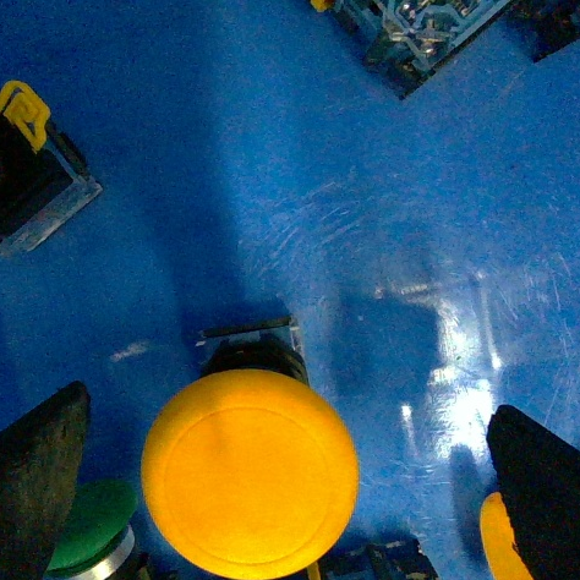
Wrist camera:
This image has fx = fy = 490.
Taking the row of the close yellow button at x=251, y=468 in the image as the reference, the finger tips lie above it.
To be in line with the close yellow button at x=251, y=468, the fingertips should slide 7 mm left.
